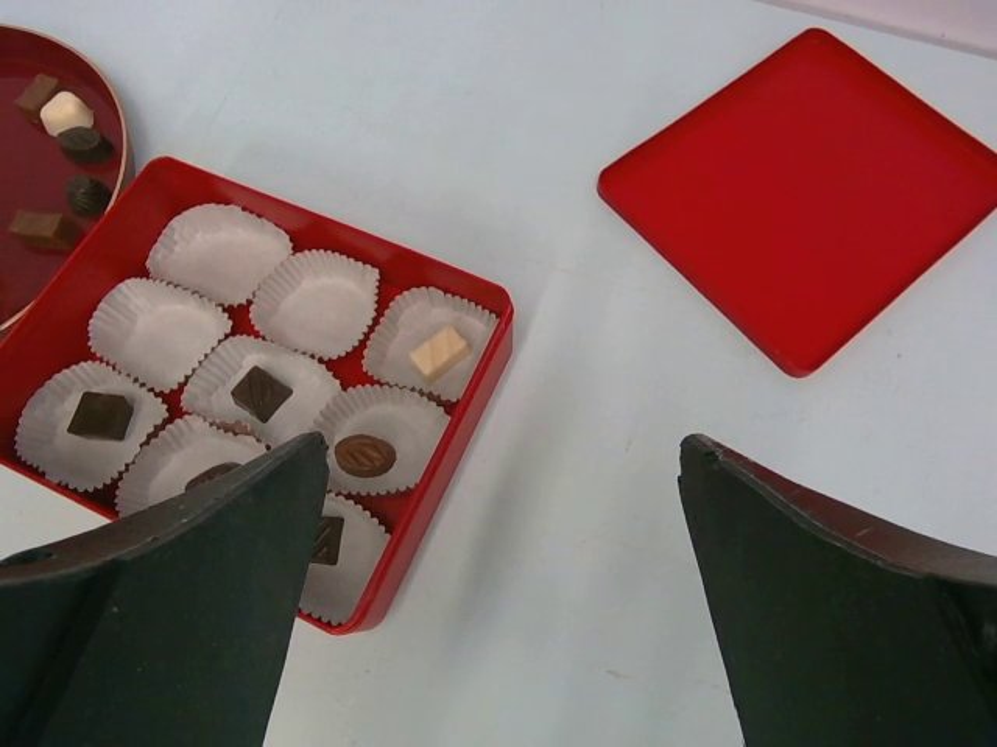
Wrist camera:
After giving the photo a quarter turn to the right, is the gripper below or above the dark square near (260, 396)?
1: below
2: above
1
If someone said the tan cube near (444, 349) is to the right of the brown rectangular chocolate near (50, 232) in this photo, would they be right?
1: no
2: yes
2
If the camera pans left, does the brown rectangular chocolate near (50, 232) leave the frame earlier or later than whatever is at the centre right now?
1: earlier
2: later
2
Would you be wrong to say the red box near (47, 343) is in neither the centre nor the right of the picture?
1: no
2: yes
1
